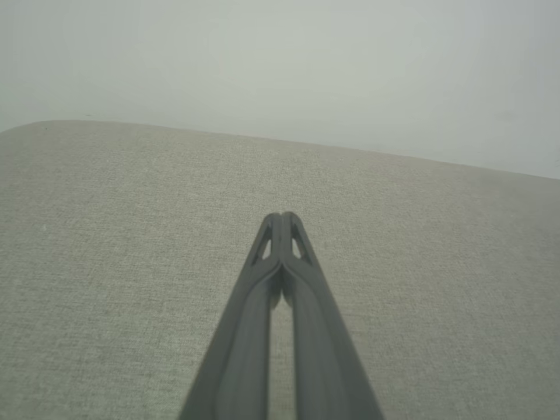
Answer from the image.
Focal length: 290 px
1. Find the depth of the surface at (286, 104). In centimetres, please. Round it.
I'd say 59 cm.
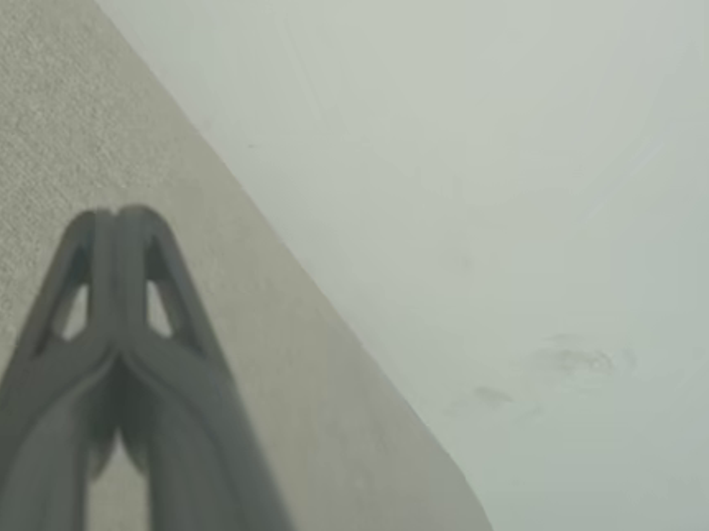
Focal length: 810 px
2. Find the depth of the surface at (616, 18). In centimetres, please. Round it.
I'd say 67 cm.
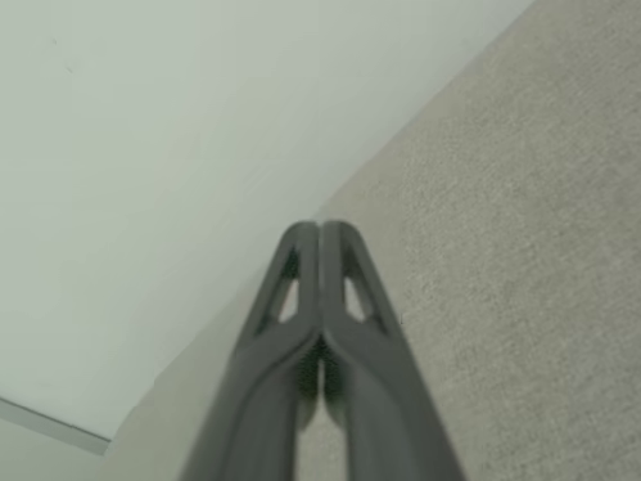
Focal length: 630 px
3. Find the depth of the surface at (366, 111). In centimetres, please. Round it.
I'd say 66 cm.
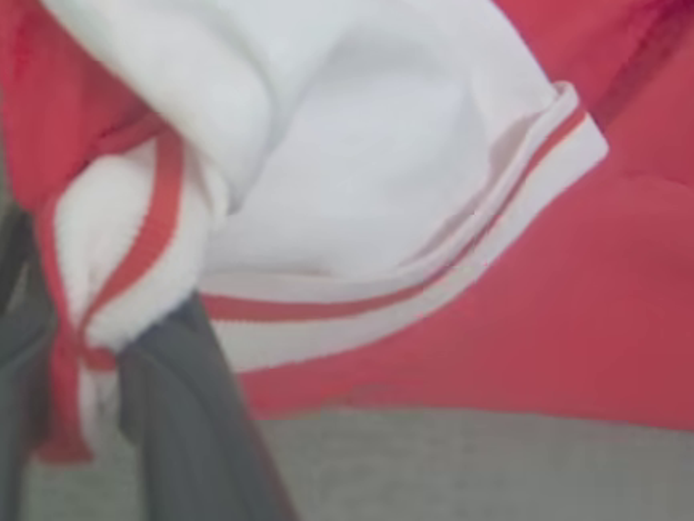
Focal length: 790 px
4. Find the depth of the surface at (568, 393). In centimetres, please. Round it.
I'd say 23 cm.
